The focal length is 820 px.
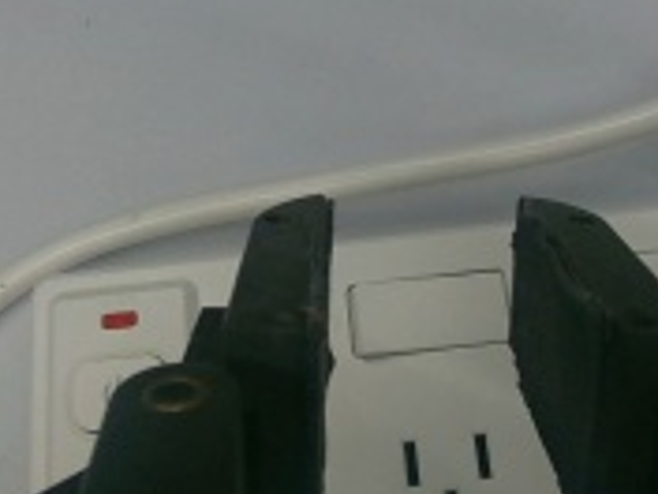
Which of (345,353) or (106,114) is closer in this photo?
(345,353)

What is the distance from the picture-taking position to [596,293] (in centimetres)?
8.0

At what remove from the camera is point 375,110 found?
0.626 feet

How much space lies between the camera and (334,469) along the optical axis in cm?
14.5

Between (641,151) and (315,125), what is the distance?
7.4 centimetres

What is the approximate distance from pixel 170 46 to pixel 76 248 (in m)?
0.056

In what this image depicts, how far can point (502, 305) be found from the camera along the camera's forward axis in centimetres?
15.0

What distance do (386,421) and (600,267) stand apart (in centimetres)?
7.0

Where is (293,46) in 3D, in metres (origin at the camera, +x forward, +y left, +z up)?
(0.198, 0.009, 0.049)

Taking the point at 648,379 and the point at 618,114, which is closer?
the point at 648,379

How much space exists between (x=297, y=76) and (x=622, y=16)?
79 millimetres

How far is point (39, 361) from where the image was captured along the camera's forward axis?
0.513ft

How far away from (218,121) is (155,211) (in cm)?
2.9

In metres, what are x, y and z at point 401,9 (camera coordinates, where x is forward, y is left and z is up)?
(0.197, -0.018, 0.058)

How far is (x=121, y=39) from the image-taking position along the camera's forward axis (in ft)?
0.666

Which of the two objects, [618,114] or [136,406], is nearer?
[136,406]

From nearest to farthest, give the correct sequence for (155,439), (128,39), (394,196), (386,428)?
1. (155,439)
2. (386,428)
3. (394,196)
4. (128,39)

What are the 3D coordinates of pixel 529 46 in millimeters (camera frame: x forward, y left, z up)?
(191, -48, 48)

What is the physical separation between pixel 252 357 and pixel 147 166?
127 mm

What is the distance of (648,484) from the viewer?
0.252ft

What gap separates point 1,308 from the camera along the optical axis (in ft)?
0.601

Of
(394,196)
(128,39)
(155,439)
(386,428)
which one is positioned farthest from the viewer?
(128,39)

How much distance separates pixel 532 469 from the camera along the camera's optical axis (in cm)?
14.2
